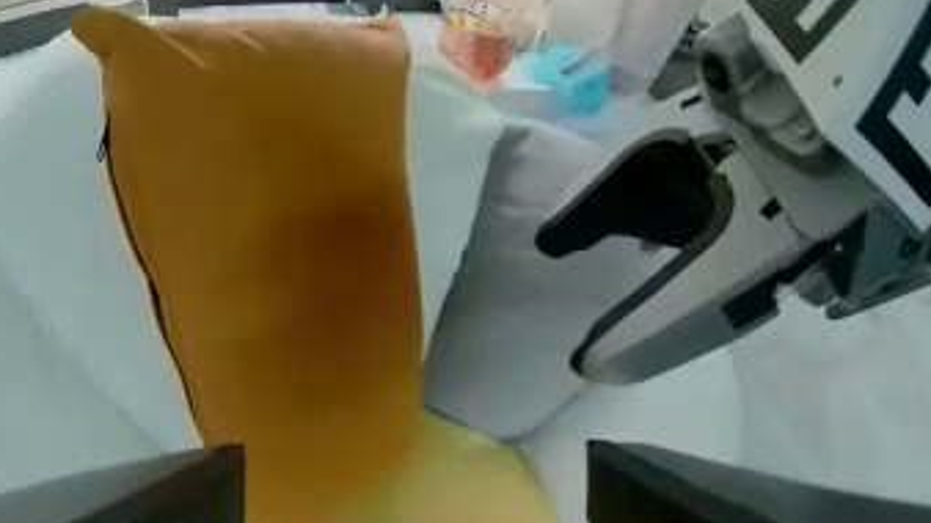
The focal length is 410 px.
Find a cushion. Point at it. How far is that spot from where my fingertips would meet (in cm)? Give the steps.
Where the fingertips would meet: pixel (454, 440), depth ≈ 11.0 cm
Cushion: pixel (254, 141), depth ≈ 19.9 cm
Ahead = object depth - fingertip depth = 19.9 - 11.0 = 8.9 cm
Right of the fingertips ≈ -9.5 cm
Down from the fingertips ≈ -10.9 cm
Distance = √(ahead² + right² + down²) = √(8.9² + (-9.5)² + (-10.9)²) = 17.0 cm
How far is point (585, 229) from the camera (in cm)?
21.5
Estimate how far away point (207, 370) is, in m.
0.216
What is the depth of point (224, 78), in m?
0.182
